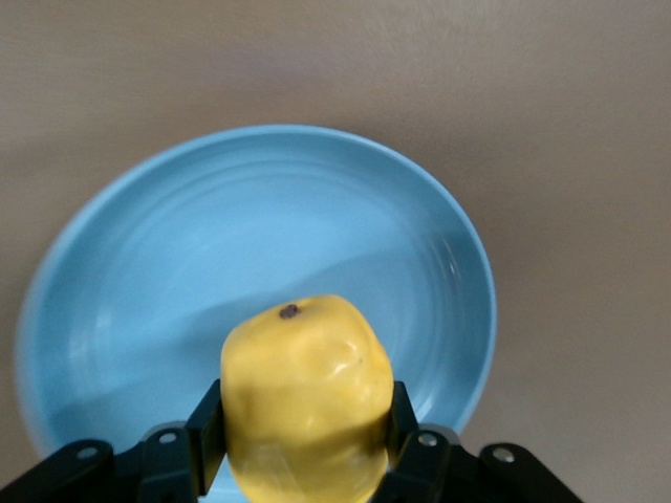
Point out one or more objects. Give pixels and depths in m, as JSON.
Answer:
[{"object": "light-blue plate", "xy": [262, 230], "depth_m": 0.173}, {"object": "potato", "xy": [306, 397], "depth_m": 0.126}]

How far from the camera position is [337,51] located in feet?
0.547

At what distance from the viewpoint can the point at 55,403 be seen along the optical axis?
15.7 cm

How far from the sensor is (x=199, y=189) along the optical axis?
160 millimetres

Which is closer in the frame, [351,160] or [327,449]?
[327,449]

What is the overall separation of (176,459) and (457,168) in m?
0.164

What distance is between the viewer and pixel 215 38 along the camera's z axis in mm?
154

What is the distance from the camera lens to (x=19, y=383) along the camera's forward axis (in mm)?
168

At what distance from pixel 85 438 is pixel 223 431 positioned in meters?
0.070

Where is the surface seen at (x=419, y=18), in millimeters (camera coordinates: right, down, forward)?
(35, -100, 172)

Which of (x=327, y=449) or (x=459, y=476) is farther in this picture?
(x=327, y=449)

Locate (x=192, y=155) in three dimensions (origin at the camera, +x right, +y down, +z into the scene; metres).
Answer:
(-0.055, -0.037, 0.152)

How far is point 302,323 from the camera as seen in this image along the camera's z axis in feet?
0.445

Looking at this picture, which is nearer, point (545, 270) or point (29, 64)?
point (29, 64)

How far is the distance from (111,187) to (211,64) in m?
0.060

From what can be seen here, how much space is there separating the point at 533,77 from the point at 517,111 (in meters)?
0.017

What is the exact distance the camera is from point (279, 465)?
0.127 m

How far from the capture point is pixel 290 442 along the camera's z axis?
12.6 centimetres
